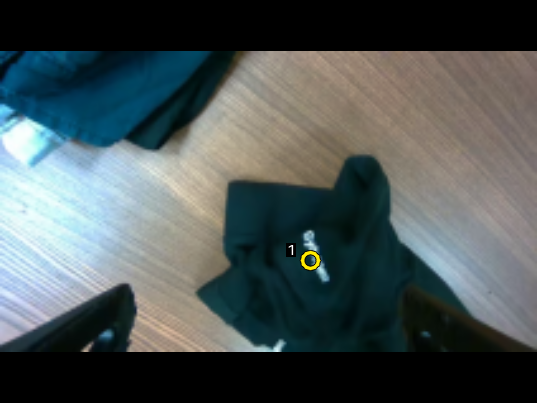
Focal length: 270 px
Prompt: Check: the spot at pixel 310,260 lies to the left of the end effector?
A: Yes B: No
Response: B: No

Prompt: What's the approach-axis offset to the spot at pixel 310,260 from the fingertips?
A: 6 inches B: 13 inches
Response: A: 6 inches

